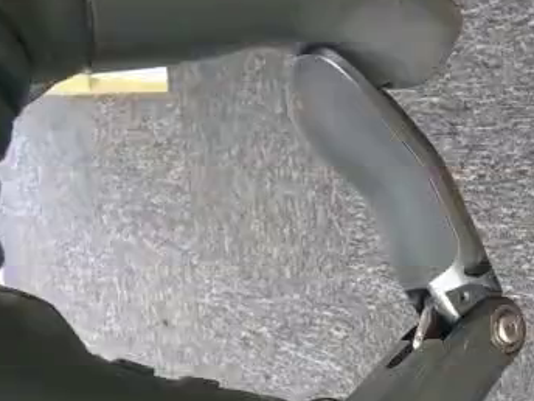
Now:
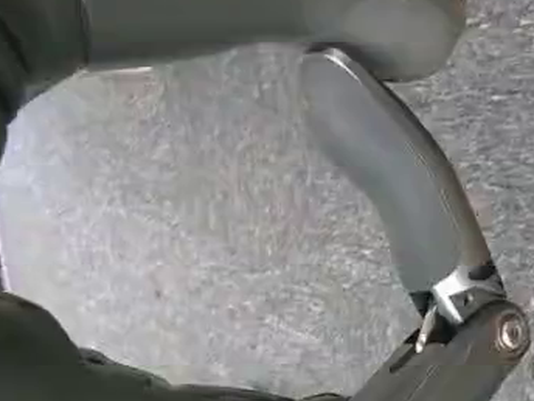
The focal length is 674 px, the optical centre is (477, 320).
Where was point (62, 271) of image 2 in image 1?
[66, 303]
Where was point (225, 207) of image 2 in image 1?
[242, 229]
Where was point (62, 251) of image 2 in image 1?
[67, 282]
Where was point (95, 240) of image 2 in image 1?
[102, 269]
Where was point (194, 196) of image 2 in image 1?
[209, 219]
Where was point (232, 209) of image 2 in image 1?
[249, 230]
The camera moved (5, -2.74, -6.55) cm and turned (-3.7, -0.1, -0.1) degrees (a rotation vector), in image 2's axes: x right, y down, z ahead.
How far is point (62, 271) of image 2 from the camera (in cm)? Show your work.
Match in image 1: (66, 303)
Lens distortion: small
Without the rotation = (66, 303) rotated by (3.7, 0.1, 0.1) degrees = (66, 259)
Shift in y = 259 - 271 = -12 px
Pixels from centre = 259 - 320 = -61 px
Depth = (focal length * move down - pixels from centre * move ahead) / shift = (674 * (-2.74) - (-61) * (-6.55)) / (-12) = (-1846.76 - 399.55) / (-12) = -2246.31 / (-12) = 187.2 cm
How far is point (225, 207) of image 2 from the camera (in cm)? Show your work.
Match in image 1: (242, 229)
Lens distortion: small
Without the rotation = (242, 229) rotated by (3.7, 0.1, 0.1) degrees = (241, 184)
Shift in y = 184 - 207 = -23 px
Pixels from centre = 184 - 320 = -136 px
Depth = (focal length * move down - pixels from centre * move ahead) / shift = (674 * (-2.74) - (-136) * (-6.55)) / (-23) = (-1846.76 - 890.8) / (-23) = -2737.56 / (-23) = 119.0 cm
